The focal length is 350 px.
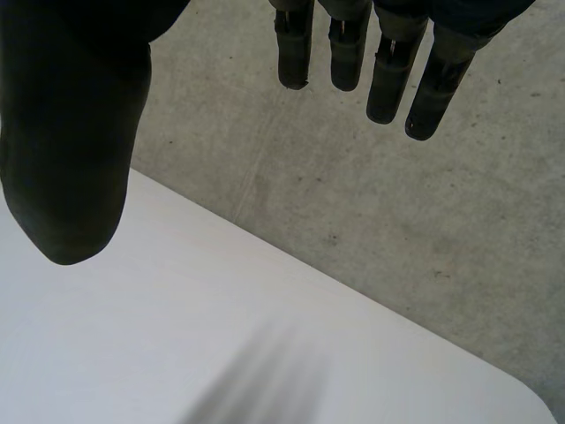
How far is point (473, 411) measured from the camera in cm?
46.9

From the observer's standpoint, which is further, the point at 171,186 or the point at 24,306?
the point at 171,186

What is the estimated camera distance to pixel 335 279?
2.327 feet

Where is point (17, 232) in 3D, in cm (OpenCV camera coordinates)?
(-32.7, 3.0, 42.9)

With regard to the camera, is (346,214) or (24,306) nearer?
(24,306)

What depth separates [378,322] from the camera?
60.4 cm

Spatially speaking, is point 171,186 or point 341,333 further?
point 171,186

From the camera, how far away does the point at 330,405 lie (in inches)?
14.54

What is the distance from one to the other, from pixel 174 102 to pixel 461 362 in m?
0.76

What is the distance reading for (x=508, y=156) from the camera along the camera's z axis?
1.910 ft

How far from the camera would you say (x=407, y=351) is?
0.55 meters

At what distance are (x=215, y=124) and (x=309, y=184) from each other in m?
0.24

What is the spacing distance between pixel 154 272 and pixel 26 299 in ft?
0.51

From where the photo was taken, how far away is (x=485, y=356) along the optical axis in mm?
640

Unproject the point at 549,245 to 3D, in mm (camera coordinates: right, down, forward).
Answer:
(457, 61, 582)

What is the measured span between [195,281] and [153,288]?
68 millimetres

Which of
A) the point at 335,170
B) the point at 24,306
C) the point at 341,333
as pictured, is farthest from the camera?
the point at 335,170

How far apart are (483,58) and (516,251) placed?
33.2 cm

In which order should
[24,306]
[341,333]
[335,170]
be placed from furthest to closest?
[335,170] > [341,333] > [24,306]

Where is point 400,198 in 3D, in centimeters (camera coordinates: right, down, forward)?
(22.6, -2.0, 64.9)

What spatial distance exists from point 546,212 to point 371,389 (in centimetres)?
42.8

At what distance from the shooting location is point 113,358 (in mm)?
319

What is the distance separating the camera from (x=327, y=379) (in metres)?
0.41
